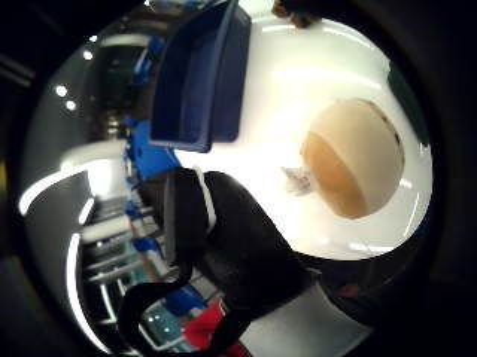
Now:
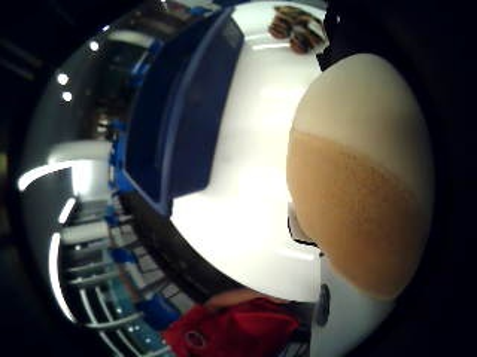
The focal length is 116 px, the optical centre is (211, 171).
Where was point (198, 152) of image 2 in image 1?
[228, 108]
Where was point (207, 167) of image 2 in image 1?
[236, 123]
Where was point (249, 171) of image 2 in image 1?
[274, 123]
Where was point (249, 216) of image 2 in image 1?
[279, 164]
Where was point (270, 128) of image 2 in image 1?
[286, 85]
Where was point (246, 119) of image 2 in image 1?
[265, 81]
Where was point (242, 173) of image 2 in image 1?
[267, 125]
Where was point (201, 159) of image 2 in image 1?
[231, 115]
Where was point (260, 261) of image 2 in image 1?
[293, 212]
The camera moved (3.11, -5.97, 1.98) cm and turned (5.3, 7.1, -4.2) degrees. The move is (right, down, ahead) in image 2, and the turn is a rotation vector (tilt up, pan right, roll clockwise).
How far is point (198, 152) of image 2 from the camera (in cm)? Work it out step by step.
Match in image 1: (228, 108)
Lens distortion: too large to triangulate
Depth ≈ 16.9 cm
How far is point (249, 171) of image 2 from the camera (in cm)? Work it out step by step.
Match in image 1: (274, 123)
Lens distortion: too large to triangulate
Depth ≈ 17.4 cm
